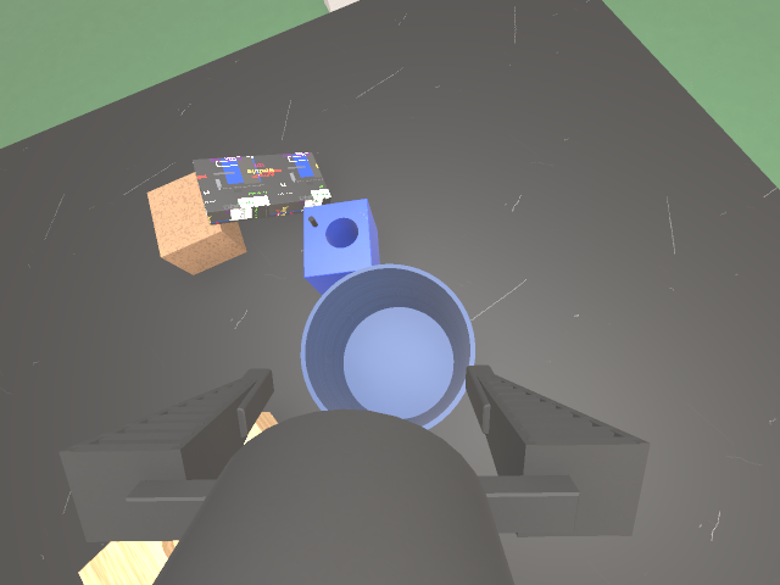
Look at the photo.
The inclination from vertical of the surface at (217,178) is 64°.
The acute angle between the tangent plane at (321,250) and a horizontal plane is 0°.
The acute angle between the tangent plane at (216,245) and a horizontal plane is 90°.
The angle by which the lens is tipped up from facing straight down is 19°.
